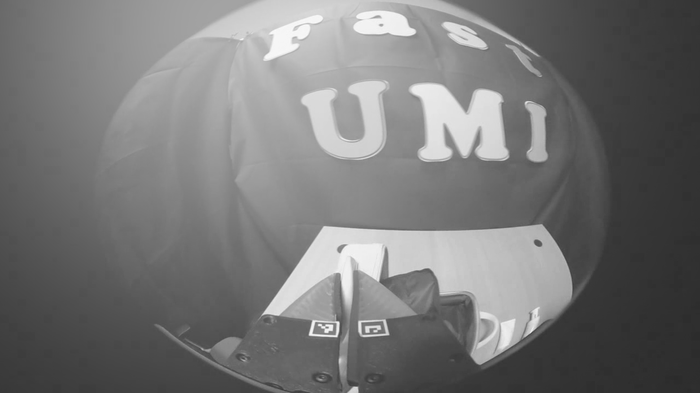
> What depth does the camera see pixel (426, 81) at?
~377 mm
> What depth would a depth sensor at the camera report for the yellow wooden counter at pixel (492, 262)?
~363 mm
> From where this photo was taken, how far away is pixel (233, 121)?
~616 mm
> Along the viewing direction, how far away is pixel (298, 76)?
~462 mm
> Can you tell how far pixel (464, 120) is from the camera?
~411 mm
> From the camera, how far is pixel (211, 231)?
~577 mm
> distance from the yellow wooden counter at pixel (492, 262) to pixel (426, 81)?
~656 mm
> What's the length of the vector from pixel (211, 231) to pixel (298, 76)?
~786 mm
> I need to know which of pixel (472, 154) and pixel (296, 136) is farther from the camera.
pixel (296, 136)
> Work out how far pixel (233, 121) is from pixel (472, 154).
~996 mm
